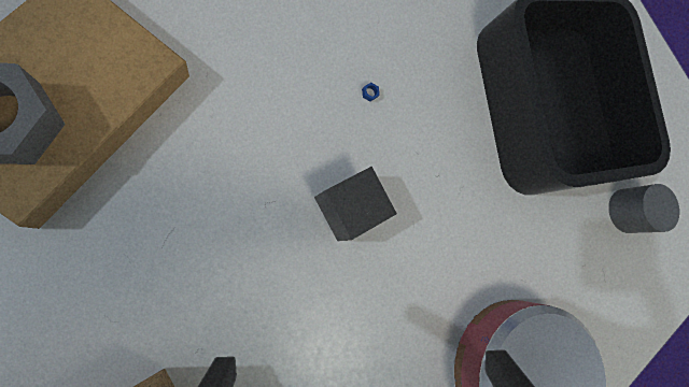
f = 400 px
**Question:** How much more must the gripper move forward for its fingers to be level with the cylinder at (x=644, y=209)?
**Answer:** Close to 15.5 centimeters.

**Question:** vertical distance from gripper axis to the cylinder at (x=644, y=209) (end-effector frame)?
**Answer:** Move 0.8 centimeters up.

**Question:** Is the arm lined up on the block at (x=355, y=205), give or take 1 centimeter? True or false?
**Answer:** false

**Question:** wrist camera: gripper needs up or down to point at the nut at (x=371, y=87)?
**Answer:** Shift up.

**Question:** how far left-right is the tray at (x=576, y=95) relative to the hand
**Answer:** Maybe 17.0 centimeters to the right.

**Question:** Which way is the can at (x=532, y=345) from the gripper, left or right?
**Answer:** My answer: right.

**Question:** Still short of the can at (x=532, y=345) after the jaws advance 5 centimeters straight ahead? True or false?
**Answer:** true

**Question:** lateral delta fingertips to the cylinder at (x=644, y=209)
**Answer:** Should be 19.9 centimeters to the right.

